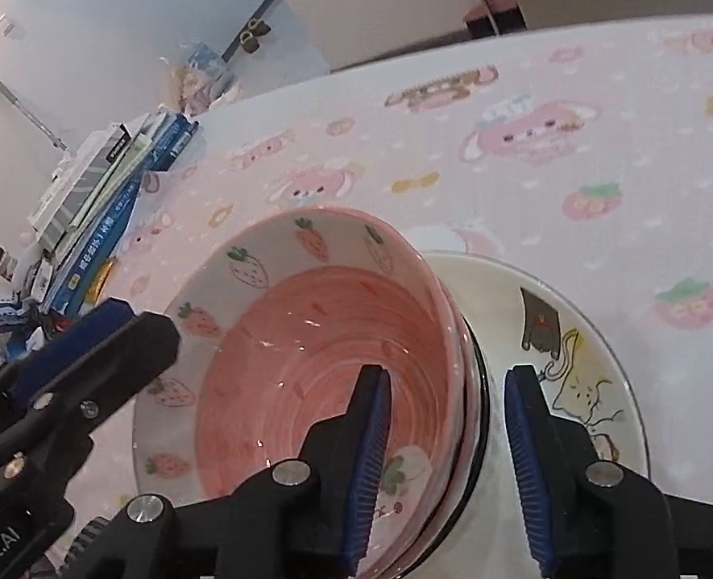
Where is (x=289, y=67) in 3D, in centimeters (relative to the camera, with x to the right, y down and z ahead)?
(-39.0, -115.8, 242.4)

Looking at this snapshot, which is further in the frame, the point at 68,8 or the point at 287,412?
the point at 68,8

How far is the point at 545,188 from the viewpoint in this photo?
0.27 m

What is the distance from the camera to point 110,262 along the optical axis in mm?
531

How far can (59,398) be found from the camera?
117mm

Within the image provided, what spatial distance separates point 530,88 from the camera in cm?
31.9

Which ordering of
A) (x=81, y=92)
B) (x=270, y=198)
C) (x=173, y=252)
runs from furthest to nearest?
(x=81, y=92), (x=173, y=252), (x=270, y=198)

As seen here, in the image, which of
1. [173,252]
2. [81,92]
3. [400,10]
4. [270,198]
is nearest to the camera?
[270,198]

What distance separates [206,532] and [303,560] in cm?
1.7

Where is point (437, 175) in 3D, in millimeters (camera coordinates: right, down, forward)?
(53, -76, 320)

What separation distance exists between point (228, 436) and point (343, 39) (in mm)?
1940

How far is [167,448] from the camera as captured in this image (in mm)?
168

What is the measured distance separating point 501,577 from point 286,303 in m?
0.14

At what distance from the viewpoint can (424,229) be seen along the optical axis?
302 millimetres

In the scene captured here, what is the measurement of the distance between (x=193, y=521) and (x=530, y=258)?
0.22 m

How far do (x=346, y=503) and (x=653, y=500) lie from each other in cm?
5.0

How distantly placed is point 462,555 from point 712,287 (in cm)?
16.5

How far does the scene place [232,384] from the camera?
18.9cm

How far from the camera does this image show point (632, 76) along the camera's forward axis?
274 millimetres

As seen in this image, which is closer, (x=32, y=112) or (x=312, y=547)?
(x=312, y=547)

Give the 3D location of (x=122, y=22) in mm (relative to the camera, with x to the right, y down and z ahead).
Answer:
(-1417, -1460, 2313)

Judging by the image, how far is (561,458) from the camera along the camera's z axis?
82 millimetres

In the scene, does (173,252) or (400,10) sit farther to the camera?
(400,10)
